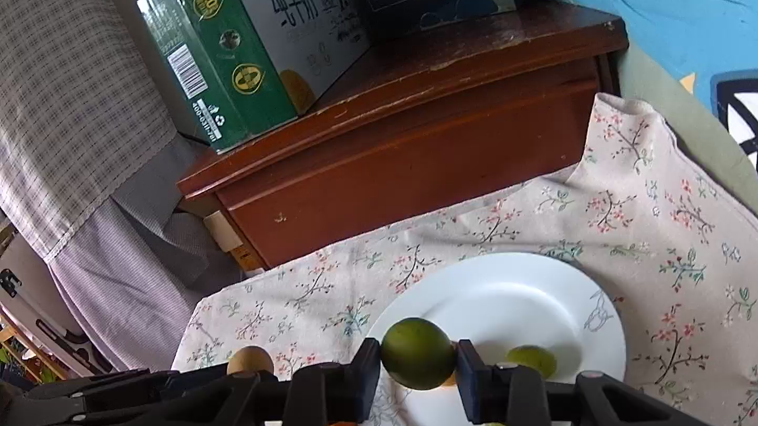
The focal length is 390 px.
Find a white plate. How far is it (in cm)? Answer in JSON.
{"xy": [499, 302], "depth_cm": 31.5}
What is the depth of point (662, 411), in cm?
6.4
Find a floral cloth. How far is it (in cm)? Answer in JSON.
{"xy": [733, 338], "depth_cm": 20.2}
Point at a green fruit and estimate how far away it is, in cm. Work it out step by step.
Location: (418, 354)
Edges: (390, 327), (444, 381)
Size in the image = sqrt((444 - 390)^2 + (381 - 327)^2) = 76 px
Real size: about 2.8 cm
Distance = focal length * real size / size in the image = 390 * 2.8 / 76 = 14.4 cm
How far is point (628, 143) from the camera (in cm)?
30.1
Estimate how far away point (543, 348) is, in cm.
26.8
